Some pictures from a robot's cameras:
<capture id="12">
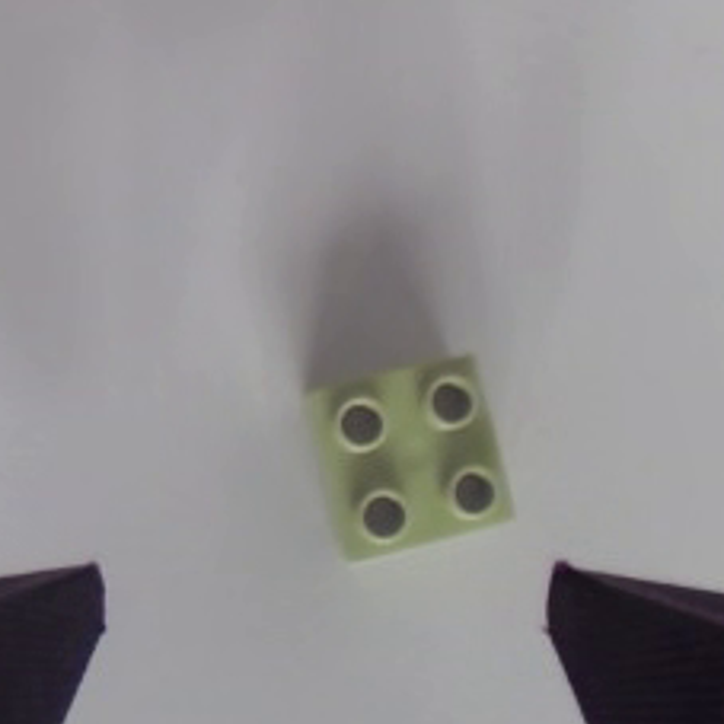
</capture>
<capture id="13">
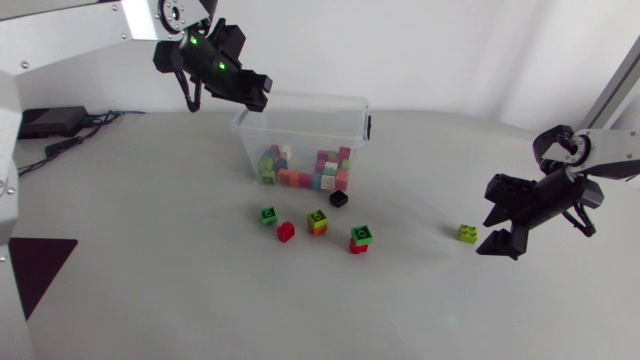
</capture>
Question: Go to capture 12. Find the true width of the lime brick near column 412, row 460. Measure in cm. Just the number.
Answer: 3.2

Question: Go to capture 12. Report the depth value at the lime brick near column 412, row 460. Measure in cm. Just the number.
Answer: 12.7

